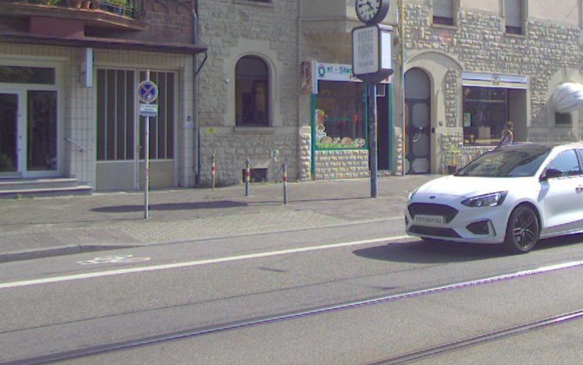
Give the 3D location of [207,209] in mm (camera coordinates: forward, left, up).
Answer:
(13810, 1648, -500)

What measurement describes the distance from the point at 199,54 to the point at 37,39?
416 centimetres

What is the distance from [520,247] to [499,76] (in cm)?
1747

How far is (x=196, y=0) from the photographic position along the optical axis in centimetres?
1875

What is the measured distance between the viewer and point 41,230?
1132cm

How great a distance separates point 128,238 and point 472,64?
55.9ft

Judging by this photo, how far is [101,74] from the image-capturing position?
1781cm

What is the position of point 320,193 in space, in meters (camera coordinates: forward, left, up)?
(16.56, -0.71, -0.25)

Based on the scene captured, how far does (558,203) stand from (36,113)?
51.4ft

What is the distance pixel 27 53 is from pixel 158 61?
3.20 metres

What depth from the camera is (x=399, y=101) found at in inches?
888

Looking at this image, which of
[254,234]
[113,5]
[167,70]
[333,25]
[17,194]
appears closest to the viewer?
[254,234]

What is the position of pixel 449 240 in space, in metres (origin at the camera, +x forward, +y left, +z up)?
(9.65, -2.25, -0.80)

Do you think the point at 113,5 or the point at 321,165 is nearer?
the point at 113,5

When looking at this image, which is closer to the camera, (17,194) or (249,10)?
(17,194)

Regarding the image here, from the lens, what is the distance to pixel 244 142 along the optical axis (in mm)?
19673

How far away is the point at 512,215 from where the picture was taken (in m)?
8.99

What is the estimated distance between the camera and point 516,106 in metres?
26.3

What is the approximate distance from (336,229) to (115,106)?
873cm

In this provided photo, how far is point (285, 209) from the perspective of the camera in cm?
1433

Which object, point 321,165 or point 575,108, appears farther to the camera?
point 575,108

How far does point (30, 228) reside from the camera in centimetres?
1133

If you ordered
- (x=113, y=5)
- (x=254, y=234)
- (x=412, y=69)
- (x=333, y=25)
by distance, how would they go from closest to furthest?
1. (x=254, y=234)
2. (x=113, y=5)
3. (x=333, y=25)
4. (x=412, y=69)
